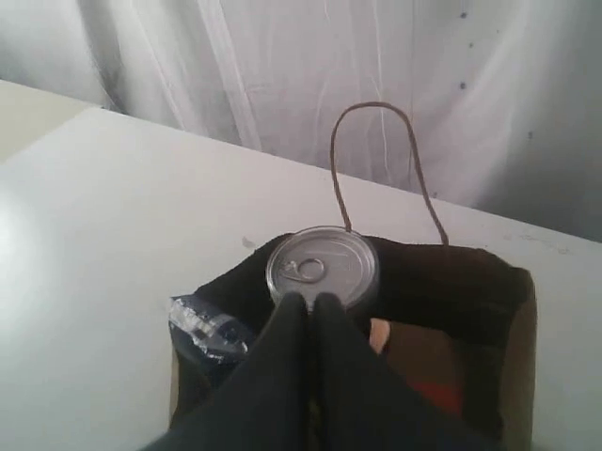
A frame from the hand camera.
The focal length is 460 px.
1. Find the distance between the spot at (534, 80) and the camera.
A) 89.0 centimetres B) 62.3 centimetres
B
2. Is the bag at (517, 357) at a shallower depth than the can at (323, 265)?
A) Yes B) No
A
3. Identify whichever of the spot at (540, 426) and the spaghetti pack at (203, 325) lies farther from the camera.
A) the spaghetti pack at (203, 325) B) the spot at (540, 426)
B
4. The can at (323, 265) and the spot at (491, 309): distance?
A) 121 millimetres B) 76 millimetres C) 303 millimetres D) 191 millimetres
A
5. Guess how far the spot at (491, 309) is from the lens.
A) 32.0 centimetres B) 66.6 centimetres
A
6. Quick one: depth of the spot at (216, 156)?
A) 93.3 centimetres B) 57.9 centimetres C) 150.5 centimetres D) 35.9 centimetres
A
